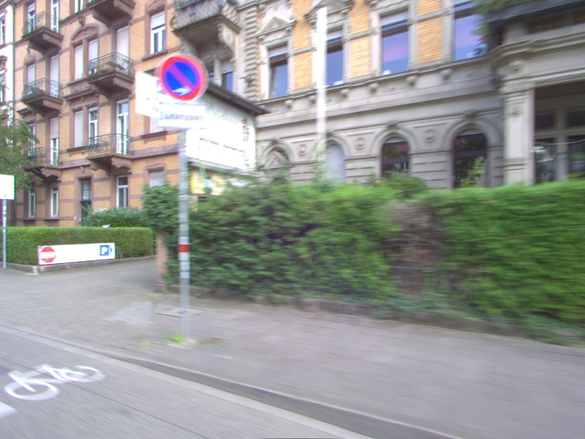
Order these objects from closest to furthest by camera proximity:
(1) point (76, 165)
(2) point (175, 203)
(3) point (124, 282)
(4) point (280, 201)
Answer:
1. (4) point (280, 201)
2. (2) point (175, 203)
3. (3) point (124, 282)
4. (1) point (76, 165)

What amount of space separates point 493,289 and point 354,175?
25.2ft

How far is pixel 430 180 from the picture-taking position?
1079 cm

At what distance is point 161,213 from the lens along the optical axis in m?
7.54

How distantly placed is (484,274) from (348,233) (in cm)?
199

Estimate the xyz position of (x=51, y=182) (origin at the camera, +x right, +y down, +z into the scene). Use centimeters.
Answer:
(-1434, -214, 2169)

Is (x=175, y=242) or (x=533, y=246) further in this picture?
(x=175, y=242)

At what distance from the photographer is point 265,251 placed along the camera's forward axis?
652cm

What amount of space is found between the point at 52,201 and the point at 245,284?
20.5 m

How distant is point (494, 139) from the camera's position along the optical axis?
32.8 feet

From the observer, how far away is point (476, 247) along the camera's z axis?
479 cm

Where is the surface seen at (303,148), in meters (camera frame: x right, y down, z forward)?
(0.40, -2.46, 13.00)

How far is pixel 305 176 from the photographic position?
1291 centimetres

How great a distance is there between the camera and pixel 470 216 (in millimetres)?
4832

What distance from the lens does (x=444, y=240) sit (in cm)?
508

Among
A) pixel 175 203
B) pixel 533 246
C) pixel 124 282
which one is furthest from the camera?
pixel 124 282

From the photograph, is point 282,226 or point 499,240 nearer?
point 499,240

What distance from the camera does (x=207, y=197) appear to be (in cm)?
681

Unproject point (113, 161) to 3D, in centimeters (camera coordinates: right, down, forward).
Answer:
(-903, -283, 1834)

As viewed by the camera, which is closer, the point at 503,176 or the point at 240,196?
the point at 240,196

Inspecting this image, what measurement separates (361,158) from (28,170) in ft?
64.3

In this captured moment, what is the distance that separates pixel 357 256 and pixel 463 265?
1.52 m

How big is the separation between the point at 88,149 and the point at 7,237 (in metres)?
8.85
